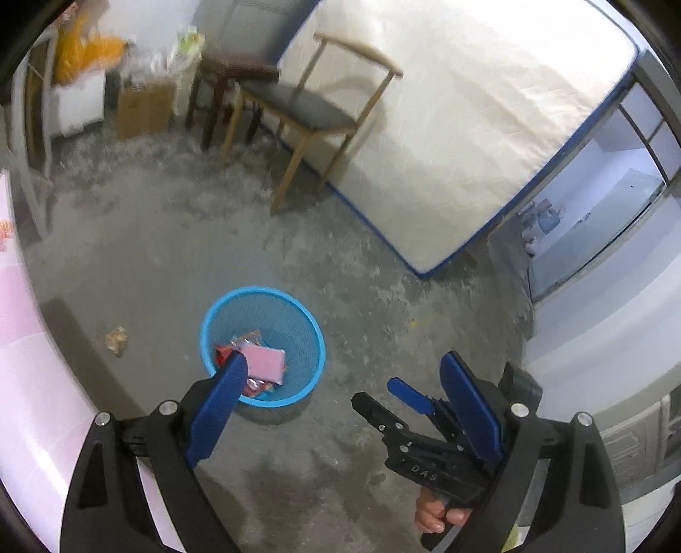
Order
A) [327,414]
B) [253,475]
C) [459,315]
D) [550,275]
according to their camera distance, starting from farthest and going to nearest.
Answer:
[550,275] → [459,315] → [327,414] → [253,475]

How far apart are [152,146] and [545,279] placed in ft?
10.802

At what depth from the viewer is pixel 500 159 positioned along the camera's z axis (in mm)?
785

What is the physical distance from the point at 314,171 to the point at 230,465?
1.300 m

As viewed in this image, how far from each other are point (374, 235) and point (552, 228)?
133.43 inches

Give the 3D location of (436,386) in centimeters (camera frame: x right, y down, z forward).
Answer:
(37.1, 38.8, 90.7)

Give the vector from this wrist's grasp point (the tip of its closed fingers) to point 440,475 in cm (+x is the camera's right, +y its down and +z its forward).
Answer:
(7.3, 10.1, 1.0)

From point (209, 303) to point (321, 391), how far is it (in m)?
0.402

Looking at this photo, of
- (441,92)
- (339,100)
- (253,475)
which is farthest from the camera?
(339,100)

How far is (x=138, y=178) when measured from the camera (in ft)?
2.438

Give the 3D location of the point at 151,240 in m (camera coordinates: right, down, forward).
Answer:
(-0.598, -0.142, 0.666)

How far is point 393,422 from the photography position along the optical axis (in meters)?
0.187

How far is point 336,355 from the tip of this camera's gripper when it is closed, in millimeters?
679

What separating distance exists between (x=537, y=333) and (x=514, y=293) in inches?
16.00

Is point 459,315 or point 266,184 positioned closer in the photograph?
point 266,184

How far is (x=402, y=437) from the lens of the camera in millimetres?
175

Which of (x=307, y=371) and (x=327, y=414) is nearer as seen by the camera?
(x=307, y=371)

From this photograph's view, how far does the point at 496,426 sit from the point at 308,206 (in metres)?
1.135

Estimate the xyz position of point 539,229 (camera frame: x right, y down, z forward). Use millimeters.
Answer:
(2999, -846, 3030)

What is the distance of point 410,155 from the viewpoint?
3.215 ft

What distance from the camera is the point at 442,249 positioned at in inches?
43.35

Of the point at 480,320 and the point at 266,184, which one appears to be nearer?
the point at 266,184

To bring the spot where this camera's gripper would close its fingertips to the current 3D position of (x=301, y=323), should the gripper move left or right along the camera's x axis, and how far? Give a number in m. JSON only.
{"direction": "left", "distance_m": 0.084}

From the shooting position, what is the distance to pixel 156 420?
6.0 centimetres

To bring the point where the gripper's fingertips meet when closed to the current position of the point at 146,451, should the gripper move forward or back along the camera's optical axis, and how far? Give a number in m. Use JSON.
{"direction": "back", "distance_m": 0.080}

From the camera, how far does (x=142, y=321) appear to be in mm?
543

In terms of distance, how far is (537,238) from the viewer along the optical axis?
9.916 ft
